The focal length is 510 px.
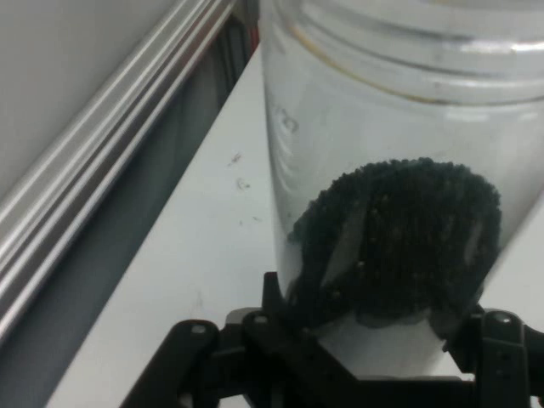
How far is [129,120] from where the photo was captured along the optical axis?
641 millimetres

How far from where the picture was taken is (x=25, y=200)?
20.59 inches

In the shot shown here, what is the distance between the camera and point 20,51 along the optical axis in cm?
52.9

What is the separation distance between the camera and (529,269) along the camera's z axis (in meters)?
0.37

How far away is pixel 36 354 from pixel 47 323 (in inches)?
1.28

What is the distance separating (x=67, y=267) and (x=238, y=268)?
0.28 metres

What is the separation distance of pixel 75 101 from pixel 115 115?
0.162 ft

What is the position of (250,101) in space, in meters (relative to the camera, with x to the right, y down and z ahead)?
(-0.024, -0.110, 0.552)

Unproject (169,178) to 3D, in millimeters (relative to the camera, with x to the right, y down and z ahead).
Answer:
(-169, -40, 843)

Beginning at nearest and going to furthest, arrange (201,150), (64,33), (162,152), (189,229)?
(189,229) < (201,150) < (64,33) < (162,152)

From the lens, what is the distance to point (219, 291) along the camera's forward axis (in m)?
0.38

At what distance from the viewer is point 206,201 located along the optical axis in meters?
0.45

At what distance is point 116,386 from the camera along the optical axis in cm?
33.4

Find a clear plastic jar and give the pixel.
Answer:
[400, 136]

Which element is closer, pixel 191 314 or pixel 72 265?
pixel 191 314

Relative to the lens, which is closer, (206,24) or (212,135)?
(212,135)

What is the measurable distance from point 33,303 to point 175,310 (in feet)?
0.78

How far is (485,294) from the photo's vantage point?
358 mm
